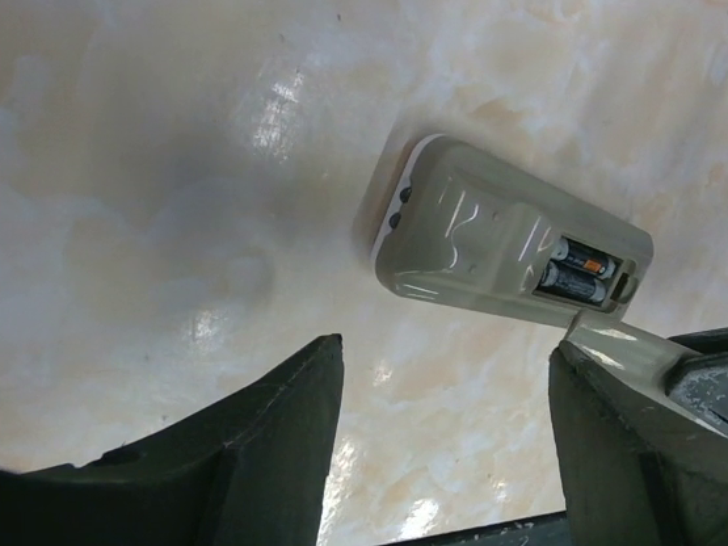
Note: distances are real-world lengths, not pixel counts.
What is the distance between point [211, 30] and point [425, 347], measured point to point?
12.4cm
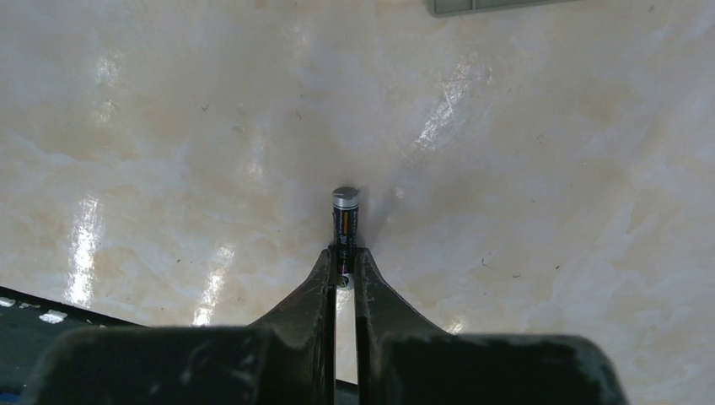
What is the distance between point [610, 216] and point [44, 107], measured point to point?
21.2cm
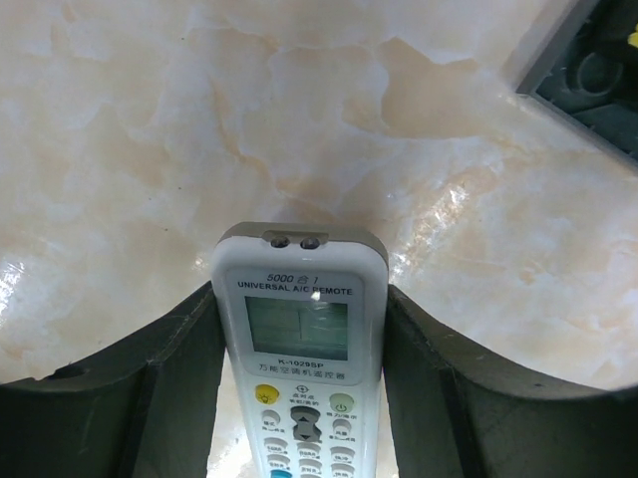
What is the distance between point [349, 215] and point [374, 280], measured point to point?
4.5cm
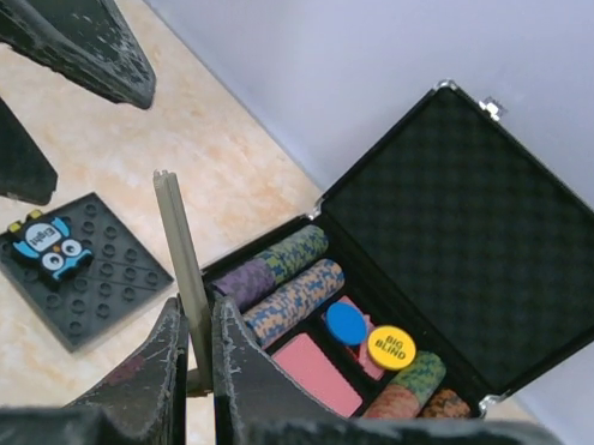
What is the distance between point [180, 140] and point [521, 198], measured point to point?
39.9cm
